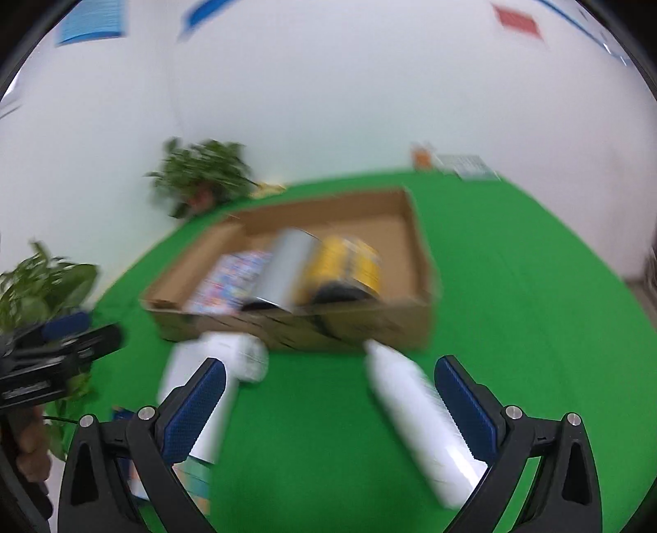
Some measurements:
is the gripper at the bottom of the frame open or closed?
It's open.

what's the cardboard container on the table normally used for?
storing or shipping things

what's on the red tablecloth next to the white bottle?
The tablecloth is green, not red, and there's a rolled white item near the bottle.

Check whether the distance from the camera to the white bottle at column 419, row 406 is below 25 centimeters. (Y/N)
Y.

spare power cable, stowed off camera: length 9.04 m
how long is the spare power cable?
The spare power cable is 9.04 m long.

